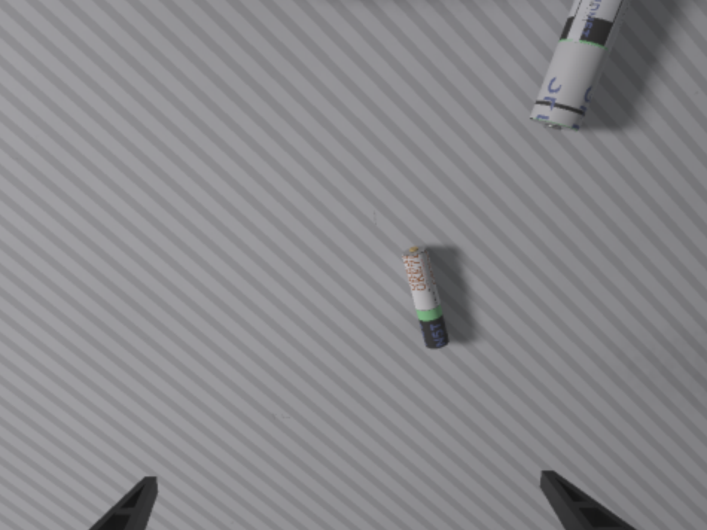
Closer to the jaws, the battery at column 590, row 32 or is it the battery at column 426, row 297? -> the battery at column 426, row 297
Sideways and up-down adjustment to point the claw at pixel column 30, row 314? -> 131 mm left; 4 mm up
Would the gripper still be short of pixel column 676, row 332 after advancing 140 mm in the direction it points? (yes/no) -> no
